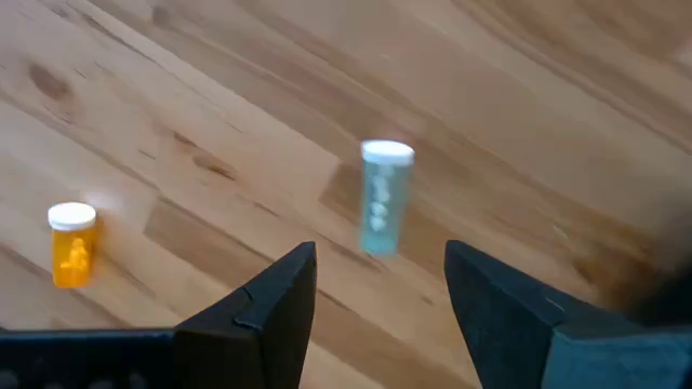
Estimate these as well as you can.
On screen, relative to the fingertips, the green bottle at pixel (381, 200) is higher.
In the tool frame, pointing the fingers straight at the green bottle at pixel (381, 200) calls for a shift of 0.6 cm right and 2.3 cm down.
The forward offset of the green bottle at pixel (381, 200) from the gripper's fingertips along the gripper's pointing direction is 10.4 cm.
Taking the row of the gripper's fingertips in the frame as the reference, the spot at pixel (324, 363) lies below it.
